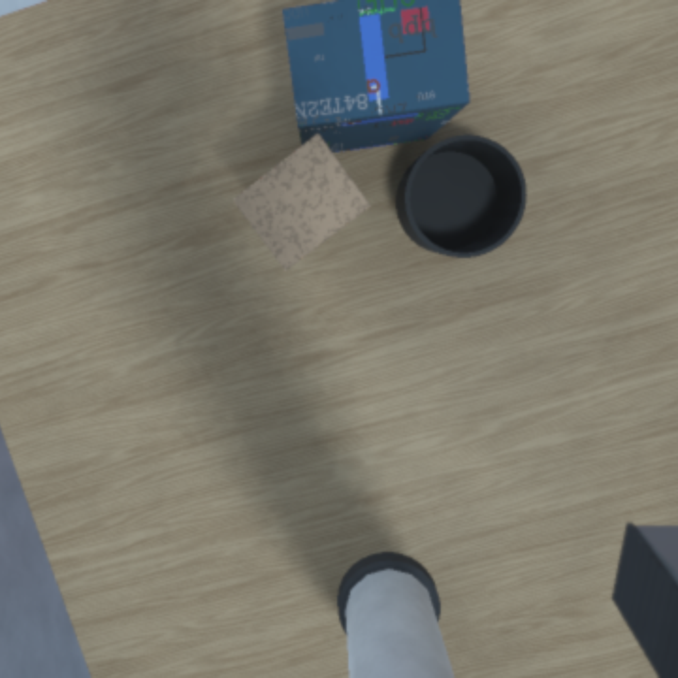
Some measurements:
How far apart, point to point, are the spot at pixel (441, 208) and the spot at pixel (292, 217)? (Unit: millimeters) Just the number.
223
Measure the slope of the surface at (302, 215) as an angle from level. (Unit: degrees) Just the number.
0
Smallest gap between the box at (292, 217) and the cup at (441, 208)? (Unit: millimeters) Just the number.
34
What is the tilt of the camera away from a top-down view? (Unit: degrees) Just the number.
9
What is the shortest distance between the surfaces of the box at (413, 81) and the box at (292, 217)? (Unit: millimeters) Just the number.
8
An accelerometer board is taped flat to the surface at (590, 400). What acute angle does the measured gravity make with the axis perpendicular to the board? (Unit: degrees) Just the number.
0
